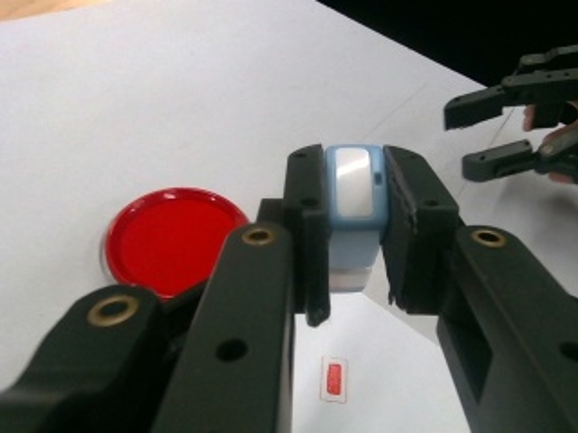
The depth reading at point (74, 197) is 0.24 m.
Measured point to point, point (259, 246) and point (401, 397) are 0.15 m apart.
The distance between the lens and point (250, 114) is 0.33 m.
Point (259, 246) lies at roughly 0.08 m from the camera.
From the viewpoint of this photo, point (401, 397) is 0.19 m away.
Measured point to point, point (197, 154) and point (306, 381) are 0.17 m apart.
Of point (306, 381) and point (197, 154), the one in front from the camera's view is point (306, 381).
